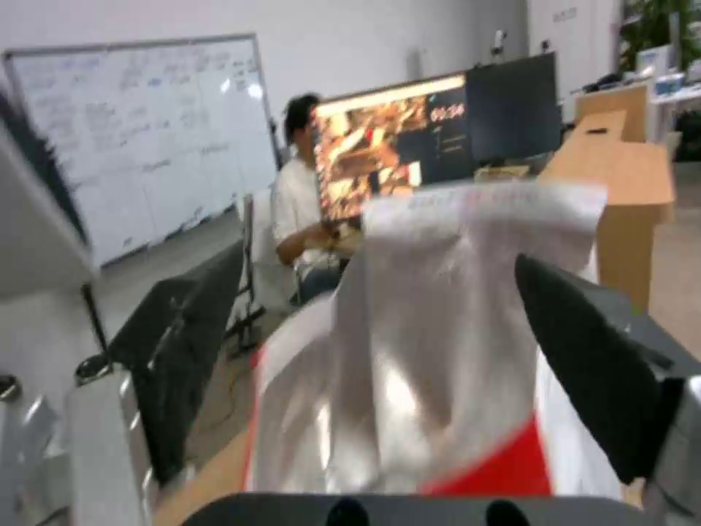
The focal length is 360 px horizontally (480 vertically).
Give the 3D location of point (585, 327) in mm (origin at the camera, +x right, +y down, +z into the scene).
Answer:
(57, 12, 86)

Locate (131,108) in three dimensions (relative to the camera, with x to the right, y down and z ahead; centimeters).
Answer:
(-153.1, -81.9, 246.2)

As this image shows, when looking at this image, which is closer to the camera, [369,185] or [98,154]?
[369,185]

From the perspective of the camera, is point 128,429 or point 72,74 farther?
point 72,74

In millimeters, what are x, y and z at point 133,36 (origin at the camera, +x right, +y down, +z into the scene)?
(-1537, -1216, 2503)

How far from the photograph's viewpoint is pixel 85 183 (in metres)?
2.269

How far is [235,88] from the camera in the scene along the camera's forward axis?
3064 mm

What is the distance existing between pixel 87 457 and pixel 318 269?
1.856 meters

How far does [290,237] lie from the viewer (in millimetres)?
1911

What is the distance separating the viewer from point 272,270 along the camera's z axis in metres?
2.111

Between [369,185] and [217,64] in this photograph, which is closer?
[369,185]

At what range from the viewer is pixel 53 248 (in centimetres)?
124.1

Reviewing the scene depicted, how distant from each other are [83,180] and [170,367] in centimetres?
278.1

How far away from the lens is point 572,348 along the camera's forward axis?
90 mm

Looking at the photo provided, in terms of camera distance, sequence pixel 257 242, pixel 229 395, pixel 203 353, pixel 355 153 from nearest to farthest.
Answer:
pixel 203 353
pixel 355 153
pixel 257 242
pixel 229 395

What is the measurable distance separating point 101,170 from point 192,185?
0.615 meters

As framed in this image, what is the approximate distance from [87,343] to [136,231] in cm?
65.5

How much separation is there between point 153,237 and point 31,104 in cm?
87.0

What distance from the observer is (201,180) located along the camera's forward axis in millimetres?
2851

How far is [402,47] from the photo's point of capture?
459.0 cm

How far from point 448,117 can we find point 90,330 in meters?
2.504

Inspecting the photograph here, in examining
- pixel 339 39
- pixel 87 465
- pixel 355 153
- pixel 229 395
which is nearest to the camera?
pixel 87 465

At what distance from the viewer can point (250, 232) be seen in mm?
2226
